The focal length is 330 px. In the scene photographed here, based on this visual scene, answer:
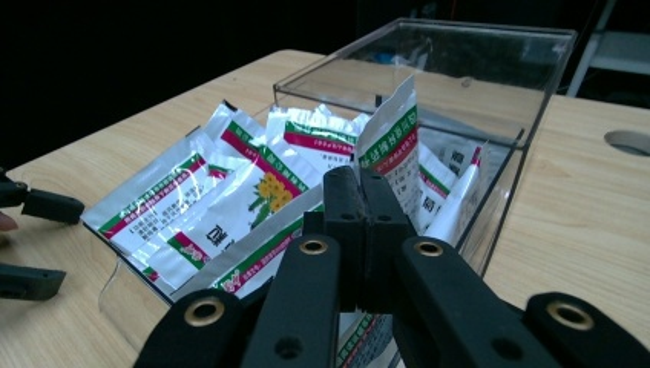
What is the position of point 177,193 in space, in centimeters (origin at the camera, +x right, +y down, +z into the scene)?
(-7.5, 0.5, 16.9)

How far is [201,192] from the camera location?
6.74 inches

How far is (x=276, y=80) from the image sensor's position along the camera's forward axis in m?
0.525

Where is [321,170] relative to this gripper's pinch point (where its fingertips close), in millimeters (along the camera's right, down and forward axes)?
(-11, -13, 67)

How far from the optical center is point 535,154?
1.067 feet

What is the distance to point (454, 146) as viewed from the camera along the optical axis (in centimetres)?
19.0

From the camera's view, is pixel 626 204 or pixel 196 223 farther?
pixel 626 204

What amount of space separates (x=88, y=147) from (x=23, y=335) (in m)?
0.250

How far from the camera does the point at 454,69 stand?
323mm

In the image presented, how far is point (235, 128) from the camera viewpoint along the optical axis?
196 millimetres

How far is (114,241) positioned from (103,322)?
118 mm

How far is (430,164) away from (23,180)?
1.408 ft

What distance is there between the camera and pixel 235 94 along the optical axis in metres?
0.495

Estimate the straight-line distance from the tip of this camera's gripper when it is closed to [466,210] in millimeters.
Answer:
61

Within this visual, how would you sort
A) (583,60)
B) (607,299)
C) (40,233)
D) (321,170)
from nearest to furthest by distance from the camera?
(321,170) < (607,299) < (40,233) < (583,60)

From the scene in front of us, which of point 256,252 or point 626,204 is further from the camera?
point 626,204

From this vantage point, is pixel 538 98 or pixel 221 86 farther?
pixel 221 86

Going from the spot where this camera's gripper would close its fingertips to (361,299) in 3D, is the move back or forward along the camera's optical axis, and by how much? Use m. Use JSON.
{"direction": "back", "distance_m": 0.030}

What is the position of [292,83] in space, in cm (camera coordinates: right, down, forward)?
(-2.2, -6.9, 23.1)

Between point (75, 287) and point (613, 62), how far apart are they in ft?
6.027

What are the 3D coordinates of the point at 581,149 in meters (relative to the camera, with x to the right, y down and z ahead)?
(0.253, -0.034, 0.325)

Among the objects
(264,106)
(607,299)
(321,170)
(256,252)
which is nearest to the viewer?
(256,252)

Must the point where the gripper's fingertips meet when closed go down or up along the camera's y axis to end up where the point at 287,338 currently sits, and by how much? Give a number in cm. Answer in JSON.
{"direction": "down", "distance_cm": 1.6}

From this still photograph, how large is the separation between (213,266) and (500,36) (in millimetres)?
295

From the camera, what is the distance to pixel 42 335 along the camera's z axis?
221 mm

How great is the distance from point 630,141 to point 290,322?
439 mm

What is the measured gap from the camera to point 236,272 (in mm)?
127
